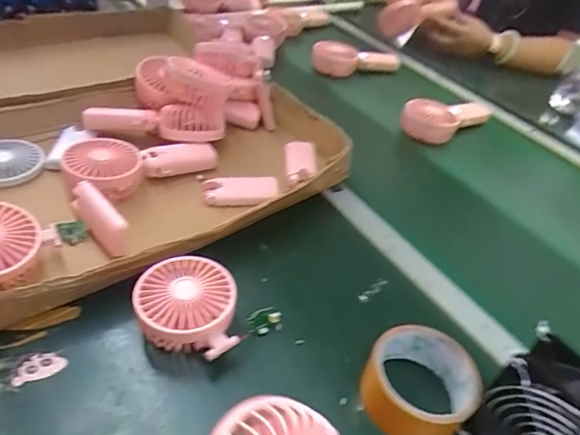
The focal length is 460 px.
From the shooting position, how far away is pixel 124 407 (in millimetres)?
373

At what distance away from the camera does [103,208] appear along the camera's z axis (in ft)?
1.545

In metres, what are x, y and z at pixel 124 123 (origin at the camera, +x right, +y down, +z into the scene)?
(-0.216, -0.123, 0.605)

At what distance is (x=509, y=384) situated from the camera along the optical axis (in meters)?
0.334

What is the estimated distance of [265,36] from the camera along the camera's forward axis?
0.929 m

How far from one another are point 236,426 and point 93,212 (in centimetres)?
29.4

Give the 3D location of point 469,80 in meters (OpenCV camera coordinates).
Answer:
(0.472, -0.360, 1.220)

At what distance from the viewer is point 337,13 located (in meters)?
1.204

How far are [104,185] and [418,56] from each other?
930 millimetres

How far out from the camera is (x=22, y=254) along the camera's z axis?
1.378 feet

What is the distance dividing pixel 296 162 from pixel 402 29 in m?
0.574

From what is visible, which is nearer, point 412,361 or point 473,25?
point 412,361

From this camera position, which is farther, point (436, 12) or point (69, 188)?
point (436, 12)

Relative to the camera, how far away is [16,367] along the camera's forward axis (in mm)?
386

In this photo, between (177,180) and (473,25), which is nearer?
(177,180)

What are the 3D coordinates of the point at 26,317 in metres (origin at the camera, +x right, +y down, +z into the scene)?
(-0.232, 0.088, 0.408)

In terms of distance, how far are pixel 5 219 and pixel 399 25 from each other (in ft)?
2.950

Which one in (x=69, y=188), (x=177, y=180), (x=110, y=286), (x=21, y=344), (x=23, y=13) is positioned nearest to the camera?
(x=21, y=344)

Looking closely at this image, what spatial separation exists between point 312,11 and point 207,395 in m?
0.959

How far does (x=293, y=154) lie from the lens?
678 mm

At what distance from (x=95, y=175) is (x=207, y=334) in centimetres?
22.8

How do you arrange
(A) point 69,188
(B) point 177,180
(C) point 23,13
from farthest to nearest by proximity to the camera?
(C) point 23,13 > (B) point 177,180 > (A) point 69,188

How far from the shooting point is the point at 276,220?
0.574m
